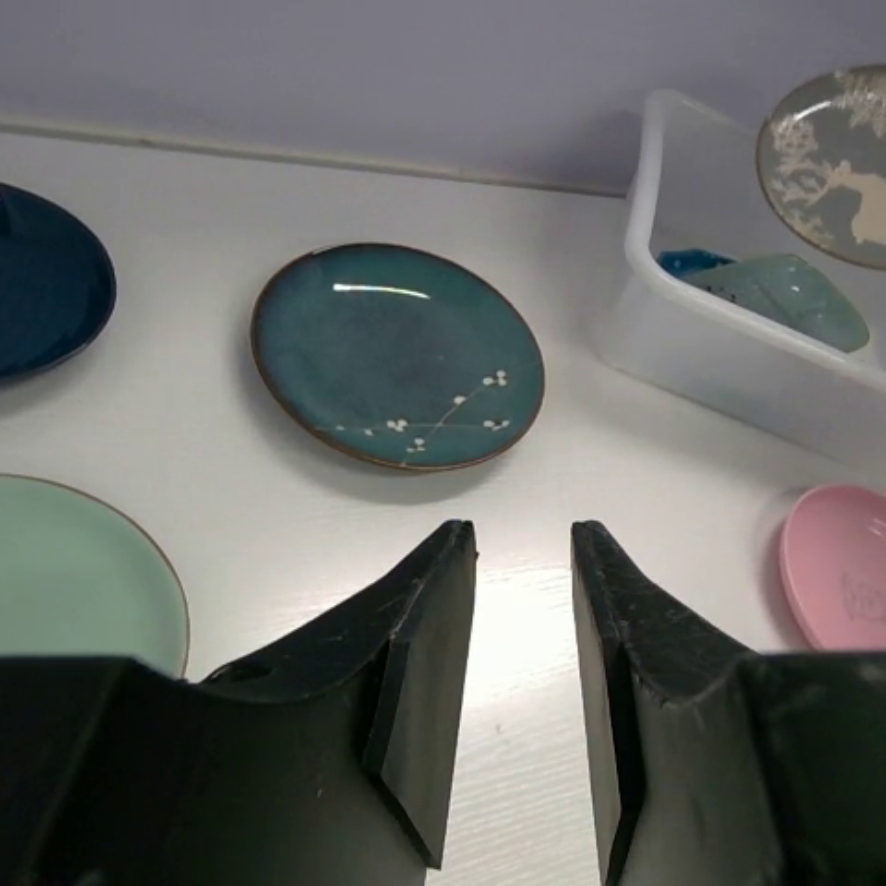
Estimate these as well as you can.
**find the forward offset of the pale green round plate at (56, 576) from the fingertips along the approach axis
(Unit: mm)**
103 mm.

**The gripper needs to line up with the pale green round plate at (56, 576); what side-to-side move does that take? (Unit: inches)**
9.8 in to the left.

